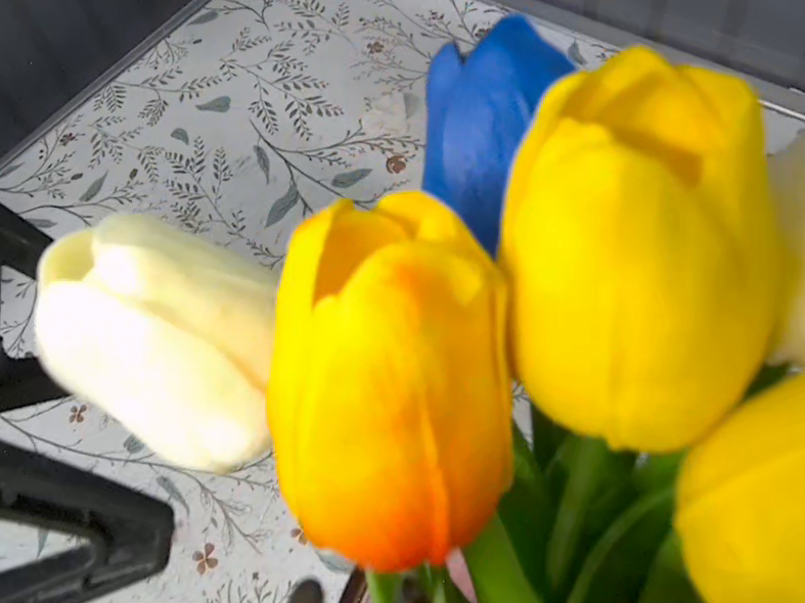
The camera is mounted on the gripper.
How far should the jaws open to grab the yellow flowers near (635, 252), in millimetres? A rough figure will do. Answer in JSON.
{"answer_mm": 30}

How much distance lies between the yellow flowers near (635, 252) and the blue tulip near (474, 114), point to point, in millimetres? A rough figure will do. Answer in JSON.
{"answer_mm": 40}

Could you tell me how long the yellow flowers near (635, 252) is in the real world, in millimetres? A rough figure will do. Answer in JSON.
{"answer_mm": 43}

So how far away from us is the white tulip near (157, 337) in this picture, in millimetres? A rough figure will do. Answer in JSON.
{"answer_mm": 97}

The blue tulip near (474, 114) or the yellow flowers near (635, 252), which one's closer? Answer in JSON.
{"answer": "yellow flowers"}

